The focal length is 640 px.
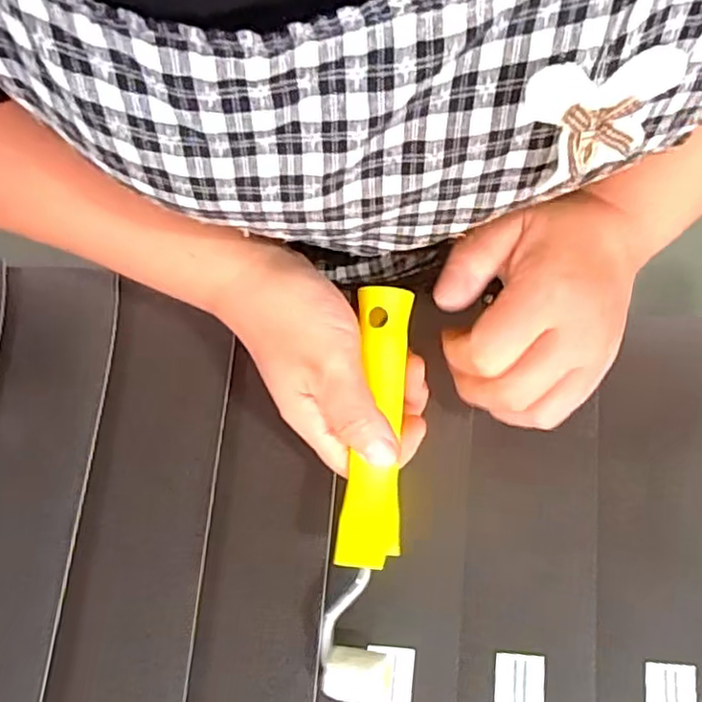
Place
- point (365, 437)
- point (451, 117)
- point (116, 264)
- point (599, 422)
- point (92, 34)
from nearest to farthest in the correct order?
point (92, 34)
point (451, 117)
point (365, 437)
point (116, 264)
point (599, 422)

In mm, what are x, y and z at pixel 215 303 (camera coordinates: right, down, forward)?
(-62, -20, 310)

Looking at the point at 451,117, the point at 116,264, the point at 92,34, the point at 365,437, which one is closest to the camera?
the point at 92,34

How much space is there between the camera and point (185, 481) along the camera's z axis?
369 mm

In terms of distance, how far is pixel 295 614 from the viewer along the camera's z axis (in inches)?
13.08

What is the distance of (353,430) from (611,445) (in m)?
0.166

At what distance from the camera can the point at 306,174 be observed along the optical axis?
227 mm

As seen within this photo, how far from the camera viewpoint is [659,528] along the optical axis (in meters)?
0.335

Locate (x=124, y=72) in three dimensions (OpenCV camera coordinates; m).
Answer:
(-0.062, -0.075, 0.195)

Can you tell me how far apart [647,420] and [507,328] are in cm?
13.3

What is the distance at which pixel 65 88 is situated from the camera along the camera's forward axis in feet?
0.660

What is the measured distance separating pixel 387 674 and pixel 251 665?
0.239 ft

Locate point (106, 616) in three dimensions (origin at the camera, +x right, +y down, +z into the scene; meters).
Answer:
(-0.132, 0.145, 0.340)

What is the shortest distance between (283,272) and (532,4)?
0.144 metres

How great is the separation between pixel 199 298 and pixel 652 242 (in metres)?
0.230

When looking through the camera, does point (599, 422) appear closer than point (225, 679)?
No

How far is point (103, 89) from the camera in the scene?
0.200m

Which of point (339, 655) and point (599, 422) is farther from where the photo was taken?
point (599, 422)

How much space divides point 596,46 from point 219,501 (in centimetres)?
28.3

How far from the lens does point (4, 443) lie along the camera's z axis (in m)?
0.385

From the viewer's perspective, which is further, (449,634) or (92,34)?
(449,634)

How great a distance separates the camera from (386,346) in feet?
1.005

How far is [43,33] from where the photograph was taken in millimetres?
189
